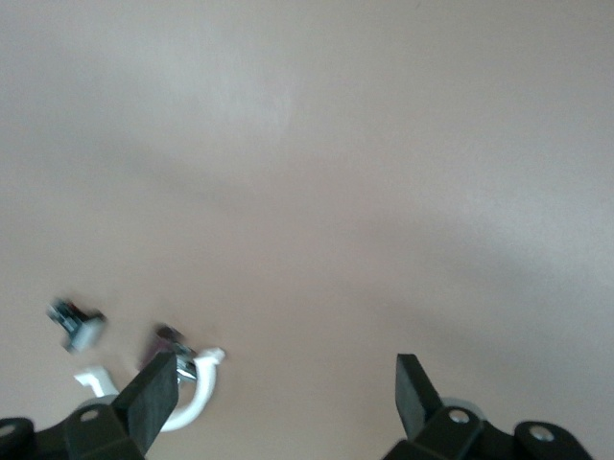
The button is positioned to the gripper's left.
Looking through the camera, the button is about 46.9 cm away.
